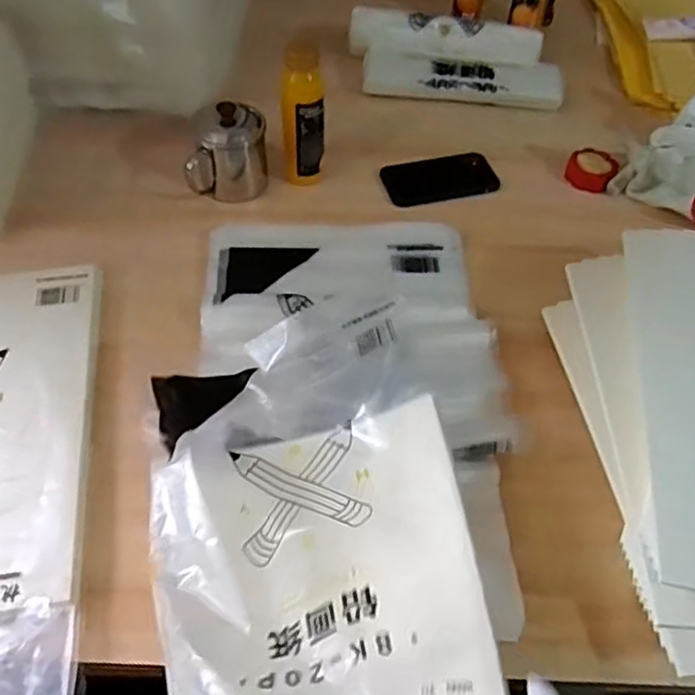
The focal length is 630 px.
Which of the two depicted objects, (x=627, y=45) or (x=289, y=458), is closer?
(x=289, y=458)

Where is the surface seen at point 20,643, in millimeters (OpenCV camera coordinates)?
(-249, 225, 482)

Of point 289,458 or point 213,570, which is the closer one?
point 213,570

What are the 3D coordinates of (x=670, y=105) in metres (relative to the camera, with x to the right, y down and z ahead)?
(0.476, -0.357, 0.933)

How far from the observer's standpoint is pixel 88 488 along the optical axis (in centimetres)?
57.3

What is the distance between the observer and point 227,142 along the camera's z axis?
754mm

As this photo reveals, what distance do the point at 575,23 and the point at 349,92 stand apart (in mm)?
443

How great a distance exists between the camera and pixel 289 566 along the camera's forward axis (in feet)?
1.565

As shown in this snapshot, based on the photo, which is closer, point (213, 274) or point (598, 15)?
point (213, 274)

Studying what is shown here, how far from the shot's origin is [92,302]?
27.00 inches

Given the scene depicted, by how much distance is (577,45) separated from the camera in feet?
3.468

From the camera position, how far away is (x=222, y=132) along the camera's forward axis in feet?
2.464

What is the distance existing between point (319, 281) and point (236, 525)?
0.296 m

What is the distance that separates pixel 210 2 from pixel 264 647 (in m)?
0.772

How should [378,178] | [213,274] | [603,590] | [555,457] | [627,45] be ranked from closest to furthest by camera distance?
[603,590]
[555,457]
[213,274]
[378,178]
[627,45]

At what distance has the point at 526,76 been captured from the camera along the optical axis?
2.989 ft

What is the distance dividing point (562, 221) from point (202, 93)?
0.516 metres

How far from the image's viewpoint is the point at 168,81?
87.1cm

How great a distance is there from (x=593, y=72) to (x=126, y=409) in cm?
88.7

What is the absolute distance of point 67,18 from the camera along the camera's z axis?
81.3cm

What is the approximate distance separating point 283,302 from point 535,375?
0.276 m

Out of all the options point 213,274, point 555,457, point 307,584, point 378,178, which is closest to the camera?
point 307,584

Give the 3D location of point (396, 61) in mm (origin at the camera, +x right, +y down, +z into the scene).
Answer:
(73, -421, 934)
